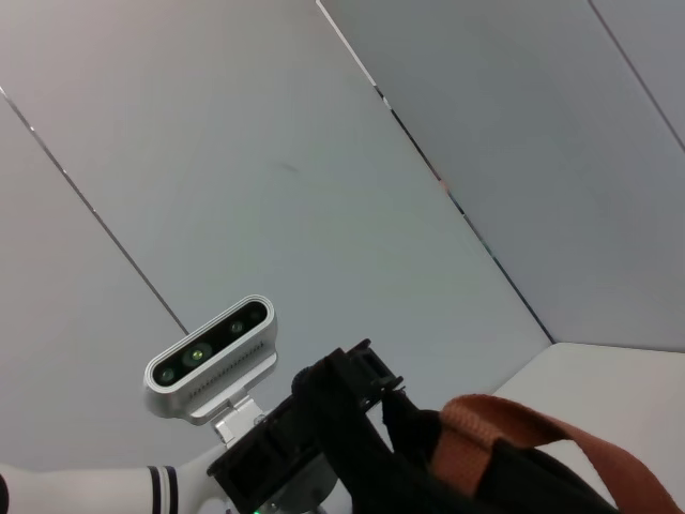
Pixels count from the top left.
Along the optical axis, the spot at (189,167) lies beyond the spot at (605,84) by 0.249 meters.
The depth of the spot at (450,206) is 0.997 meters.
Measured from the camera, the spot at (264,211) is 0.920 meters away.
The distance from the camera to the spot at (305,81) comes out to 0.945 meters.
